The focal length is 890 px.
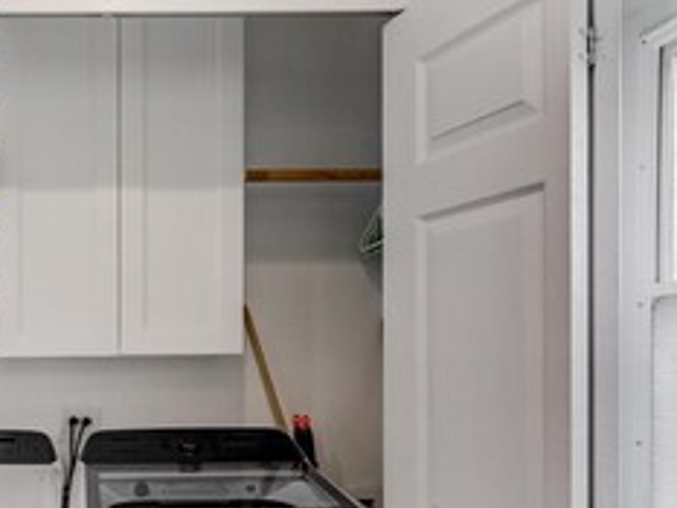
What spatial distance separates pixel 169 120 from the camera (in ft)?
7.93

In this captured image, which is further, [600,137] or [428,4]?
[428,4]

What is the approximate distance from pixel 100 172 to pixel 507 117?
1.13 m

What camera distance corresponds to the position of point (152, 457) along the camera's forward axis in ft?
7.68

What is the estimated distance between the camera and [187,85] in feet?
7.99

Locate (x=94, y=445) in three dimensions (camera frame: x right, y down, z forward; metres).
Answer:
(-0.66, 0.52, 2.34)

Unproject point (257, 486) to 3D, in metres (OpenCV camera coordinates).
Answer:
(-0.20, 0.59, 2.22)

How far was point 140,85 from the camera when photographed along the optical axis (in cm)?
240

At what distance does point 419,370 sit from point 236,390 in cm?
91

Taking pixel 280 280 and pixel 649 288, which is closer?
pixel 649 288

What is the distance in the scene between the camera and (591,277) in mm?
1485

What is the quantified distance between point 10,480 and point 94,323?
479 millimetres

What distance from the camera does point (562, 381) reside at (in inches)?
58.2

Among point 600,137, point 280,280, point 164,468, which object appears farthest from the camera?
point 280,280

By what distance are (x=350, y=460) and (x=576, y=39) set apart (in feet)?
4.86

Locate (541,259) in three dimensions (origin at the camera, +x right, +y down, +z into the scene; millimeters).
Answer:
(300, 19, 1539)

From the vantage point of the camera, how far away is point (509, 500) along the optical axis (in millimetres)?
1554

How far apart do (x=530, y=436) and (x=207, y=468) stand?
104cm

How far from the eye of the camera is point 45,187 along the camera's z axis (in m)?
2.29

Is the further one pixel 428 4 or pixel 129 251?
pixel 129 251

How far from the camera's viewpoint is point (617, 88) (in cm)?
150

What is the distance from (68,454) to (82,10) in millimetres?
1232

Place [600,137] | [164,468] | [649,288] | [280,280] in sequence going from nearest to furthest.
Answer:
[600,137]
[649,288]
[164,468]
[280,280]
